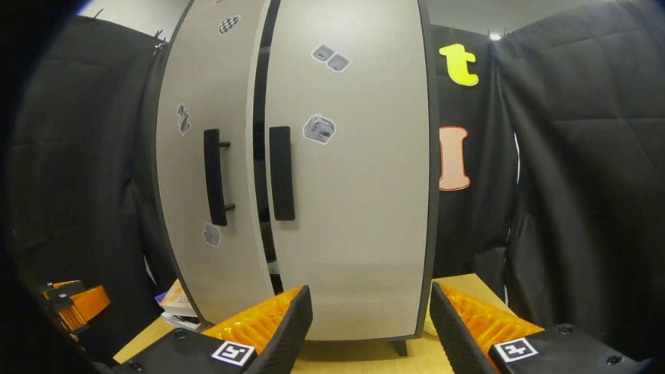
I'm trying to tell which is farther from the camera, the surface at column 325, row 359 or the pale grey shoe cabinet at column 307, row 154.
Options: the surface at column 325, row 359 | the pale grey shoe cabinet at column 307, row 154
the surface at column 325, row 359
Estimate the distance from the camera to the black vertical handle at column 282, row 172.
Options: 55 centimeters | 31 centimeters
31 centimeters
Report the point-to-point distance between the pale grey shoe cabinet at column 307, row 154 and the surface at column 493, row 146.
Options: 69 centimeters | 104 centimeters | 155 centimeters
104 centimeters
Compute the norm of the vector from the black vertical handle at column 282, row 172 to the surface at column 520, row 145.
Options: 163 centimeters | 108 centimeters
108 centimeters
How far off is the surface at column 343, row 264 from whoever took this picture?
Options: 16 centimeters | 36 centimeters
36 centimeters
